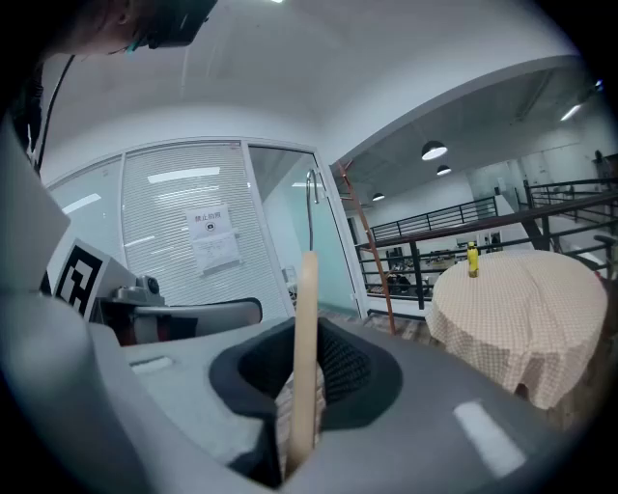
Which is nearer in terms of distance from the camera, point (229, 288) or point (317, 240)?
point (229, 288)

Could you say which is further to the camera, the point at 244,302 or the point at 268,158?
the point at 268,158

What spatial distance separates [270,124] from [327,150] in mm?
865

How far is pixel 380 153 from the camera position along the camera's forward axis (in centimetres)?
439.6

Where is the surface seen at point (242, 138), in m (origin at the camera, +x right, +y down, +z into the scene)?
(-0.684, -1.120, 1.225)

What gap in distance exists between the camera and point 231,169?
1.159 meters

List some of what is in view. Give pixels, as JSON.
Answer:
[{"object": "hanger", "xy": [305, 338]}, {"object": "coat rack", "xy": [373, 250]}, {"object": "checked cloth", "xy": [522, 308]}, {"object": "yellow bottle", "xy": [473, 260]}]

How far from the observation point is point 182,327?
8.0cm

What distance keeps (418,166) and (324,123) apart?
17.998 ft

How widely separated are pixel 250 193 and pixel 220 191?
266 millimetres

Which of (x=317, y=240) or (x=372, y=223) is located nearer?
(x=317, y=240)

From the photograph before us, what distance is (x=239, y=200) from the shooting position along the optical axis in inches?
46.60

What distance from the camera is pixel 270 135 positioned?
4.660ft

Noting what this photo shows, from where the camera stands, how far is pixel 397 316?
64.39 inches

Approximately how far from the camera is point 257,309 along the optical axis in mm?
124

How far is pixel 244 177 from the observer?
122.9 centimetres

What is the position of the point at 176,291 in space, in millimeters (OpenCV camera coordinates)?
(-973, 330, 823)

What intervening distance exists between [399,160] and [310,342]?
7142 mm
